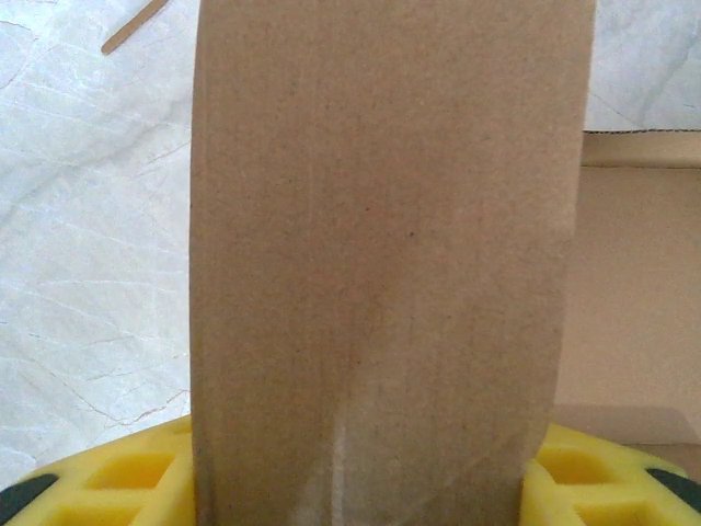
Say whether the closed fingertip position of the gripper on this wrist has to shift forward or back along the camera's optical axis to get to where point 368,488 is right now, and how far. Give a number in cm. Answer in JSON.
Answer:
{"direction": "back", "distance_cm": 3.2}

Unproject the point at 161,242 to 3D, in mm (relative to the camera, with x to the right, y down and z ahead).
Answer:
(-87, -10, 204)

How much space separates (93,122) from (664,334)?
29.7 cm

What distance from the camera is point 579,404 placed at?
21.7 centimetres

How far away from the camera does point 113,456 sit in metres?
0.069

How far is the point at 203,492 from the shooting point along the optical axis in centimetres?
6.5

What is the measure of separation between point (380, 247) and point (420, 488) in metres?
0.035

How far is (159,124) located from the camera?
0.199 m

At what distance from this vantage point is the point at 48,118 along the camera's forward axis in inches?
7.75

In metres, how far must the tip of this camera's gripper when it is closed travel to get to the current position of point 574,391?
0.171

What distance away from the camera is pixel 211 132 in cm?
5.7

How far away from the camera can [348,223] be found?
57 mm

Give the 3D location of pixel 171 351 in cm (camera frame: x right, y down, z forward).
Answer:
(-8.5, 4.2, 21.0)

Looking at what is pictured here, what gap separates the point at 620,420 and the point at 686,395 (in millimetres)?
36

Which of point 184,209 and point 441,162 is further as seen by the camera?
point 184,209

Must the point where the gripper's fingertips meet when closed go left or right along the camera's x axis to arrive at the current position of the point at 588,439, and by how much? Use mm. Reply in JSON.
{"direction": "right", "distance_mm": 41}

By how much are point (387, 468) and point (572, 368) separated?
19.0 centimetres

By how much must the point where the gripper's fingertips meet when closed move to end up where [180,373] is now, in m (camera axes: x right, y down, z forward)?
(-0.082, 0.018, 0.118)

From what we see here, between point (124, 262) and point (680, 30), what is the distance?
28.6 cm

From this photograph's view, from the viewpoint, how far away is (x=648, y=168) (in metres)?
0.204

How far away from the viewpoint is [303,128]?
0.056 meters

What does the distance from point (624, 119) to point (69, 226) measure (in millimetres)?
270

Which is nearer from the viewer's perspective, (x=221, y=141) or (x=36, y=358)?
(x=221, y=141)

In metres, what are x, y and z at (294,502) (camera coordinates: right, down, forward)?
(-0.007, 0.035, 0.063)

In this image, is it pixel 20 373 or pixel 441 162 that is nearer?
pixel 441 162
